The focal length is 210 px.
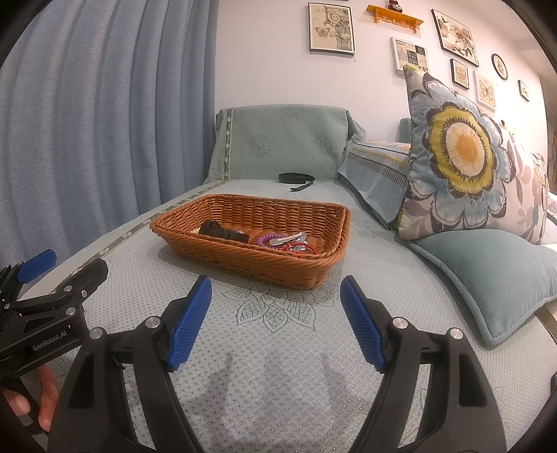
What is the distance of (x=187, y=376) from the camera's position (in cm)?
13.7

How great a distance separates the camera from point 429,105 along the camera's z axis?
0.29 meters

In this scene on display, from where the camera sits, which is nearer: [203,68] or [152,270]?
[152,270]

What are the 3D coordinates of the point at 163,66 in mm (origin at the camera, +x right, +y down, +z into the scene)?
(-500, -706, 647)

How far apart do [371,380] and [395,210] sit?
0.42m

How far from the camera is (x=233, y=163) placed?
1.17 meters

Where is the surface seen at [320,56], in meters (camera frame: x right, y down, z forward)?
(0.282, -1.110, 1.057)

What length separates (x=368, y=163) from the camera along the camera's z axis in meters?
0.75

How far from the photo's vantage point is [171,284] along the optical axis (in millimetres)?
258

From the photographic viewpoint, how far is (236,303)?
0.757 ft

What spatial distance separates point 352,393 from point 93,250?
1.725 ft

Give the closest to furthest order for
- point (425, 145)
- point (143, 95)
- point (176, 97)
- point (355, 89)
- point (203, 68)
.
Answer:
point (425, 145) → point (143, 95) → point (176, 97) → point (203, 68) → point (355, 89)

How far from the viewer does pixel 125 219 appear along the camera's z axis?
64.0cm

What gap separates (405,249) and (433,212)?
0.10 m

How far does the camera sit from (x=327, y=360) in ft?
0.52

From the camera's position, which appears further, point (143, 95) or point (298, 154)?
point (298, 154)

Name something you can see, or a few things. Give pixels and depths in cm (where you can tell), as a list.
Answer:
- black clip [223, 232]: 26.9 cm
- plain teal cushion [487, 275]
- sofa armrest [282, 139]: 112.5 cm
- brown wicker basket [244, 258]: 24.5 cm
- purple coil hair tie [266, 239]
- black strap [298, 179]

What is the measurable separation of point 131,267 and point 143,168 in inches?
23.37
